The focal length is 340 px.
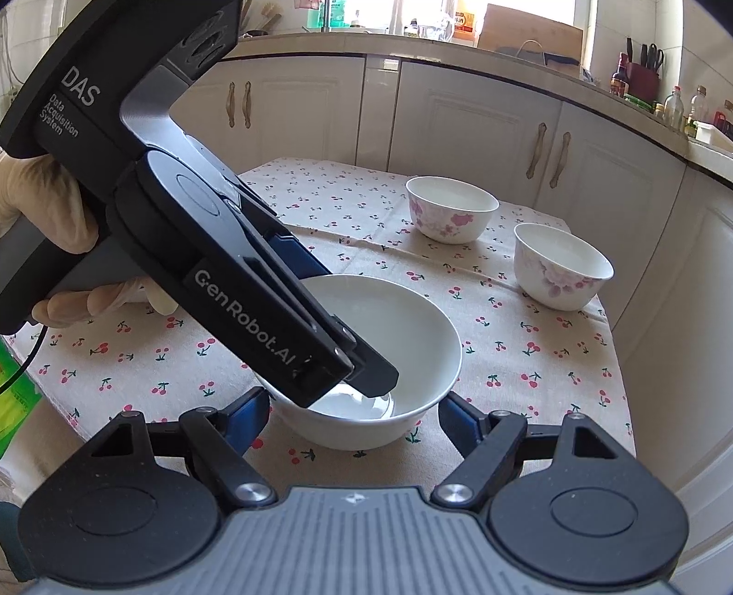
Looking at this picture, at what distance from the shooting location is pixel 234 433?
9.6 cm

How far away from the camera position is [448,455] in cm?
17.1

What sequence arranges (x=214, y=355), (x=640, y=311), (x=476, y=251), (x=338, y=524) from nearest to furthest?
1. (x=338, y=524)
2. (x=214, y=355)
3. (x=476, y=251)
4. (x=640, y=311)

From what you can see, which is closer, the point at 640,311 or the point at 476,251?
the point at 476,251

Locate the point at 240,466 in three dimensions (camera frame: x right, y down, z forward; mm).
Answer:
(-27, 36, 63)

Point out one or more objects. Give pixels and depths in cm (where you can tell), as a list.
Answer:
- green bag (12, 398)
- pale-flowered bowl (562, 265)
- pink-flowered bowl (452, 208): 33.0 cm
- plain white bowl (412, 366): 17.2 cm

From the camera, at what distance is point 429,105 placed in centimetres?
69.3

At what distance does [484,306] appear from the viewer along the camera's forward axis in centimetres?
28.9

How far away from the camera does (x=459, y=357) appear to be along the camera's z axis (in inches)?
5.68

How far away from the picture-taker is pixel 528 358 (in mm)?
238

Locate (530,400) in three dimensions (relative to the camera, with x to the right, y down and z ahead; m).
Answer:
(0.111, 0.068, 0.204)

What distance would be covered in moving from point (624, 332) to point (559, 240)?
67.1 centimetres

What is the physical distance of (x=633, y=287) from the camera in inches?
28.70

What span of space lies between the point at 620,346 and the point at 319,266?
936 mm

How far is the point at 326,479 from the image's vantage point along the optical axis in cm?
15.3

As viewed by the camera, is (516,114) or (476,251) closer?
(476,251)

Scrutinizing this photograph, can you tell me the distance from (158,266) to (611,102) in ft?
2.685

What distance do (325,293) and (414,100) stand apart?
69.9cm
